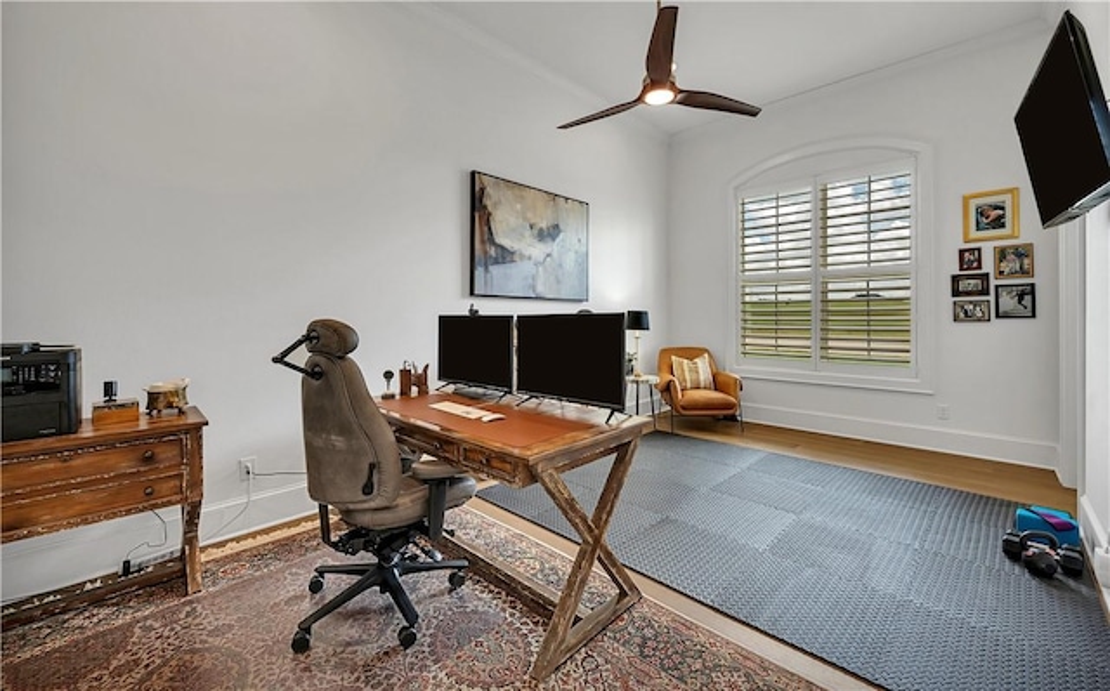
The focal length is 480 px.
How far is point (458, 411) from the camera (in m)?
2.35
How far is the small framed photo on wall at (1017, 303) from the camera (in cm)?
389.8
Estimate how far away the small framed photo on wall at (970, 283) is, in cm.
411.3
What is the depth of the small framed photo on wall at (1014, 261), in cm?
389.1
